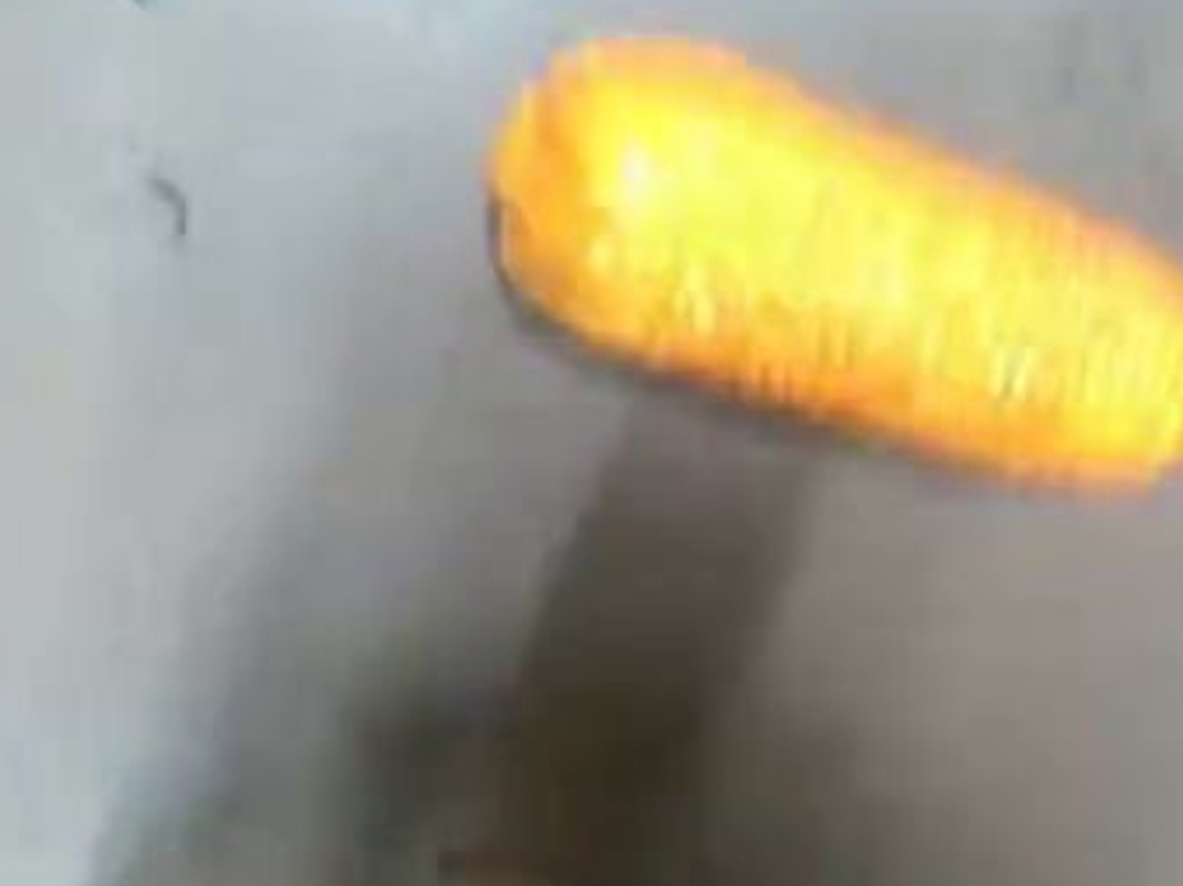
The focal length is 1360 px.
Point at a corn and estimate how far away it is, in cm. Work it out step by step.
Position in the image: (729, 232)
Opposite edges: (805, 416), (924, 147)
Size in pixels = √((924 - 805)² + (416 - 147)²) = 294 px
Real size ≈ 4.7 cm
Distance from the camera = focal length · real size / size in pixels = 1360 · 4.7 / 294 = 21.7 cm
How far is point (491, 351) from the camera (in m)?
0.24
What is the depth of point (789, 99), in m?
0.22
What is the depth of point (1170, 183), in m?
0.24
